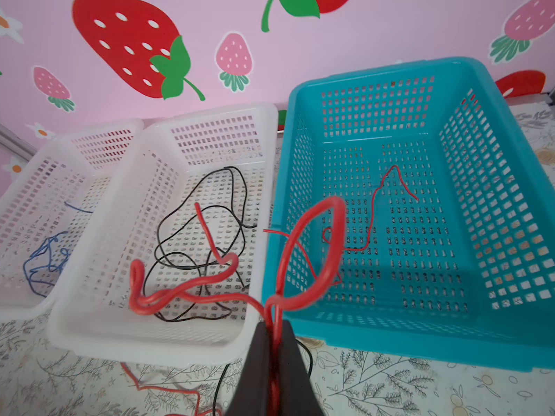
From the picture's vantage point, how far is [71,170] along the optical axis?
0.54m

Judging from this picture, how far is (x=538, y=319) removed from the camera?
20.8 cm

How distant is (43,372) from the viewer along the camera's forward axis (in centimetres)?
36.0

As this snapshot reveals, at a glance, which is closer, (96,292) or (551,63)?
(96,292)

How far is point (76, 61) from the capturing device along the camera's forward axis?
0.43 meters

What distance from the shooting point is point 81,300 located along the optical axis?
0.30 m

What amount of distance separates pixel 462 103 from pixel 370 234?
0.21 m

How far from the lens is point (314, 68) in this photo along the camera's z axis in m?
0.41

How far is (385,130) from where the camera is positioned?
408 mm

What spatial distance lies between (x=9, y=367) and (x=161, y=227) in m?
0.31

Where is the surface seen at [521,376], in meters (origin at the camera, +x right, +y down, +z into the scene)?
(0.243, 0.156, 0.238)

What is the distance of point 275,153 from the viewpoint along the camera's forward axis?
1.052 ft

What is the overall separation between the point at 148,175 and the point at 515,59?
0.64 meters

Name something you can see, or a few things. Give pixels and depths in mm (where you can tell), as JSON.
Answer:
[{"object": "blue basket", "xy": [414, 348], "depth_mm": 185}, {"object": "red cable", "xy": [339, 223]}]

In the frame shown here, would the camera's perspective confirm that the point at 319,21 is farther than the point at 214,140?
No

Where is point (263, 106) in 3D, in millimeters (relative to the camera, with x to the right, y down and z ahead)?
(-23, -156, 380)

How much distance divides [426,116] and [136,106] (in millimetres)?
569

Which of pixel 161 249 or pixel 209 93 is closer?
pixel 161 249
